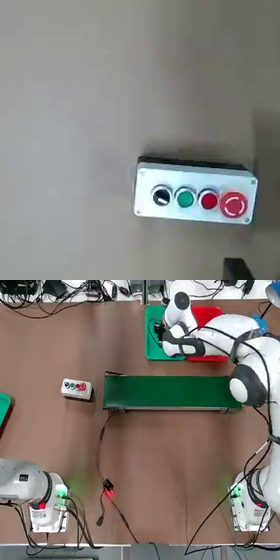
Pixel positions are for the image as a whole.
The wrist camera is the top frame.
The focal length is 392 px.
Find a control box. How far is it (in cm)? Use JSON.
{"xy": [195, 190], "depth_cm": 55.0}
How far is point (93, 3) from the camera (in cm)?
56.4
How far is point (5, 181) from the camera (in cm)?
61.6
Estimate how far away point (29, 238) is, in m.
0.635
